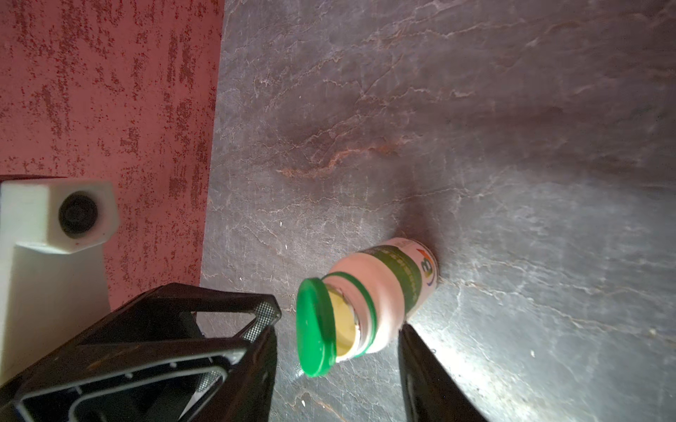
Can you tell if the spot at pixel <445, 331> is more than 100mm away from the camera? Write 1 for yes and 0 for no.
1
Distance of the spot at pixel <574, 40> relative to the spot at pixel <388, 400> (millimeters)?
Approximately 281mm.
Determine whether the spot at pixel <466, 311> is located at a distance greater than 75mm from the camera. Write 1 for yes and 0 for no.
1
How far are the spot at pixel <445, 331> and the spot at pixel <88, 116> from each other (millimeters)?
Approximately 546mm.
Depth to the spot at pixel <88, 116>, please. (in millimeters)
Approximately 366mm.
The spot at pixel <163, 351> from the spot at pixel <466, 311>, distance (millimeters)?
Approximately 184mm.
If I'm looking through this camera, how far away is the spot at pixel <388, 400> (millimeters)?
Approximately 218mm.
